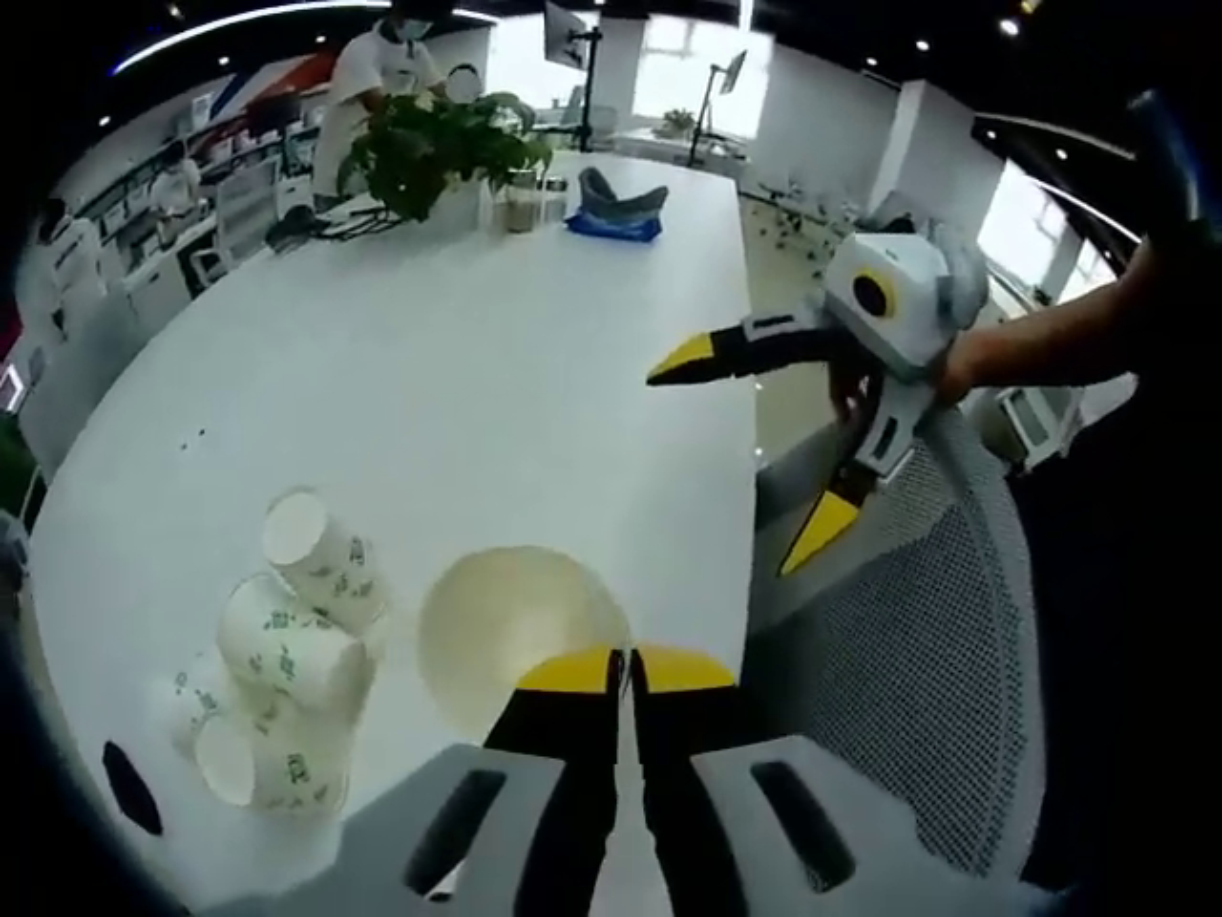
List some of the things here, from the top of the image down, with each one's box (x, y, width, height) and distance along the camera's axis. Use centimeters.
- green potted plant: [340, 94, 212, 128], 43.5 cm
- gray mesh chair: [590, 105, 29, 46], 311.1 cm
- green potted plant: [655, 109, 40, 30], 298.0 cm
- glass jar: [504, 170, 36, 63], 64.4 cm
- glass jar: [542, 178, 27, 46], 66.6 cm
- blue packet: [565, 208, 98, 35], 66.3 cm
- black cable: [315, 208, 88, 35], 70.1 cm
- white paper cup: [262, 489, 126, 147], 17.5 cm

